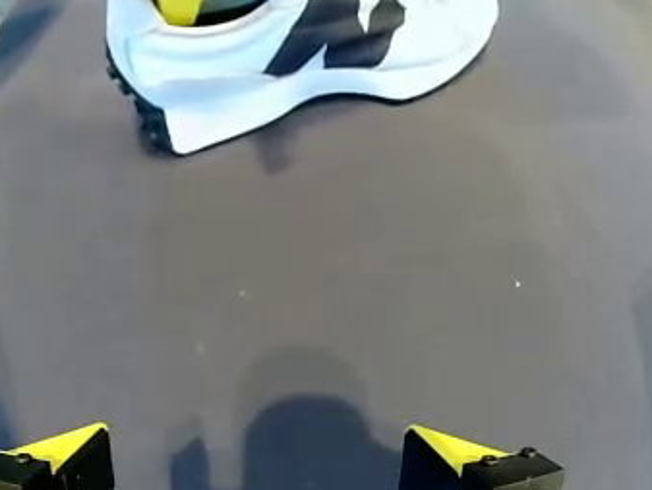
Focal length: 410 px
Quick one: depth of the spot at pixel x=202, y=351? (in millimeters) No need to be exact. Reply in plain English.
Close to 211 mm.

distance camera the spot at pixel x=503, y=227
(in millimeters) No need to be exact. Reply in plain English.
That's 246 mm.

Estimate depth: the spot at pixel x=122, y=465. (in millimeters) No need to be exact. Reply in plain English.
Somewhere near 185 mm.

So how far is the spot at pixel x=122, y=465 from the spot at pixel x=356, y=463? (in millimeters) No need to be exact. Reply in plain English.
133 mm

Is the spot at pixel x=560, y=394 nearer than 400 mm to the camera or not? Return a boolean.
true

distance camera the spot at pixel x=356, y=463
(in millimeters) No need to be exact. Reply in plain English.
It's 195 mm away.

